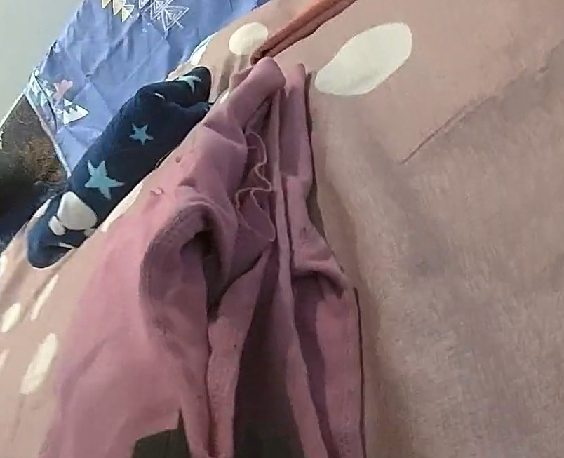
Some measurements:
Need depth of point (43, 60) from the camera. 114.6 centimeters
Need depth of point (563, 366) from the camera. 8.8 centimeters
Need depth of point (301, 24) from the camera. 36.1 centimeters
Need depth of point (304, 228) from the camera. 17.6 centimeters
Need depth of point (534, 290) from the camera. 10.5 centimeters
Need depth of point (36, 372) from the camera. 35.4 centimeters
